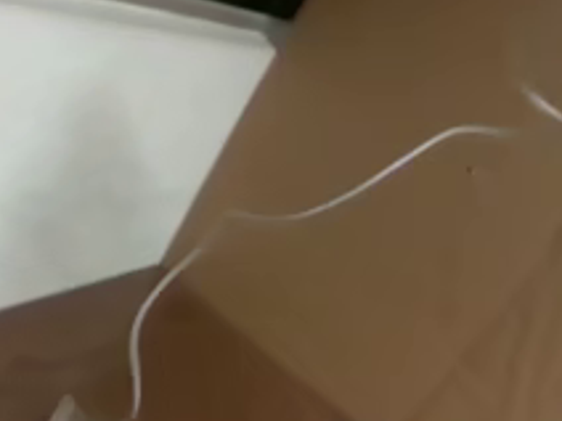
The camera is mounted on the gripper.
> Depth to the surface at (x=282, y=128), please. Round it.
117 centimetres.
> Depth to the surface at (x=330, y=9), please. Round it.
112 centimetres.
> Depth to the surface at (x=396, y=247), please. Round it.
113 centimetres.
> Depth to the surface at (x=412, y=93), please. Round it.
110 centimetres.
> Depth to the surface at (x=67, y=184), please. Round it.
90 centimetres.
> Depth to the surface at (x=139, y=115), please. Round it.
94 centimetres.
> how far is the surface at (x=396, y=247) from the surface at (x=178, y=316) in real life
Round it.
30 centimetres.
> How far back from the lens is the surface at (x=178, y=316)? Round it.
116 centimetres.
